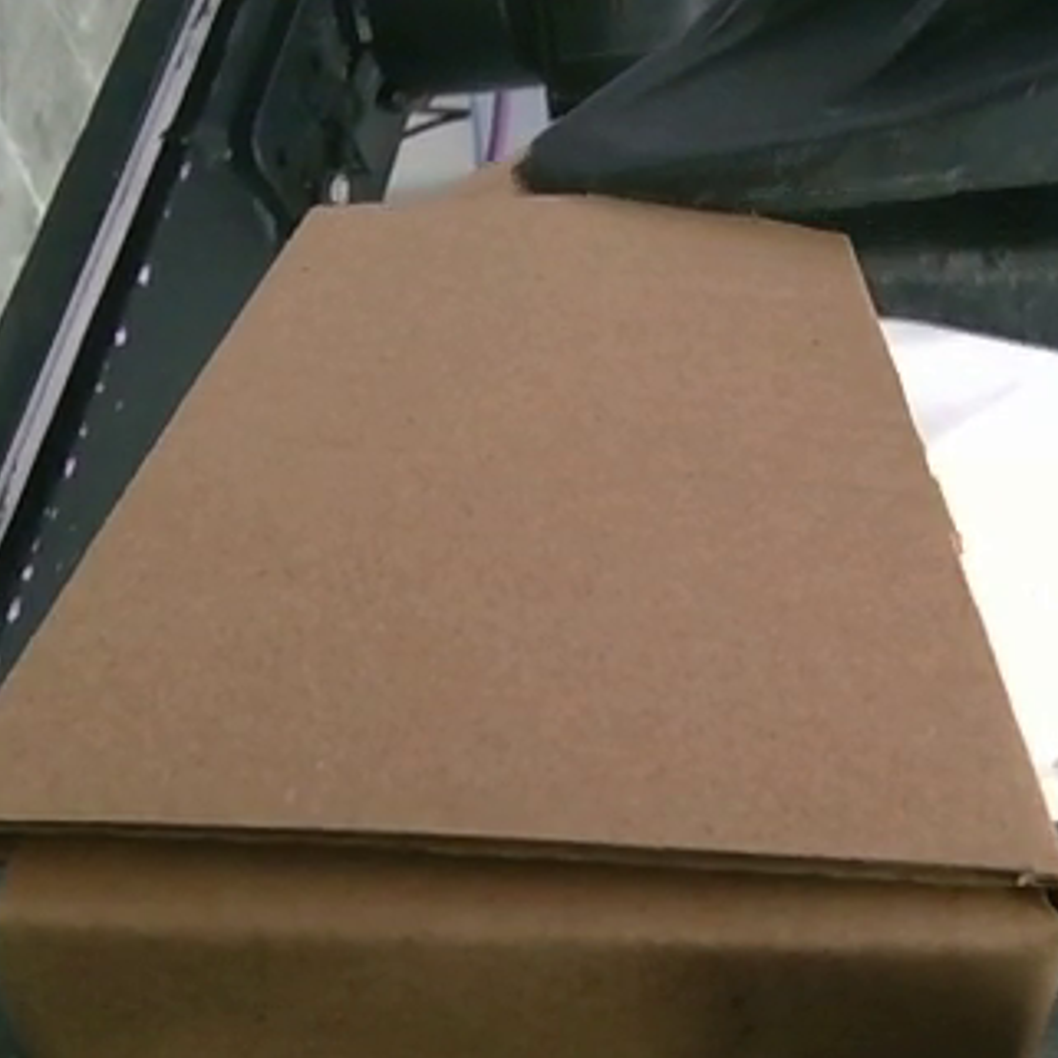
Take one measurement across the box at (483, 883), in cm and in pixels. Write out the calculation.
True size ≈ 5.8 cm
Edge pixels: (28, 1045), (1003, 700)
Size in pixels = sqrt((1003 - 28)^2 + (1045 - 700)^2) = 1034 px
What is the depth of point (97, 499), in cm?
34.3
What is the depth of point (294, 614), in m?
0.080
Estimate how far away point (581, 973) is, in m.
0.065
